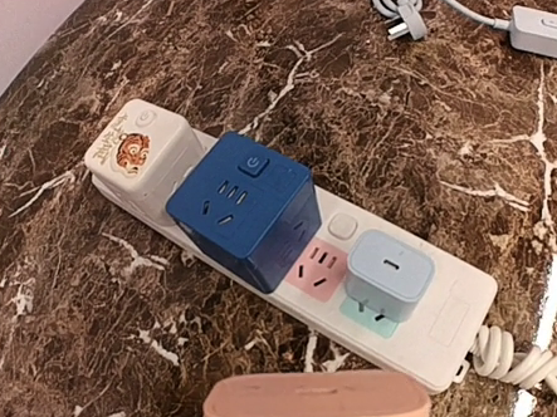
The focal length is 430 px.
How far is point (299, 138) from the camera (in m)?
0.333
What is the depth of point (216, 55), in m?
0.382
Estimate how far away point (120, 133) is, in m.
0.240
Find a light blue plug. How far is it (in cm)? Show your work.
Position in the image: (391, 275)
Endpoints: (348, 255), (422, 295)
Size in the image = sqrt((422 - 348)^2 + (295 - 255)^2) = 84 px
Real size ≈ 4.2 cm
Distance from the camera = focal length * real size / size in the image = 430 * 4.2 / 84 = 21.5 cm
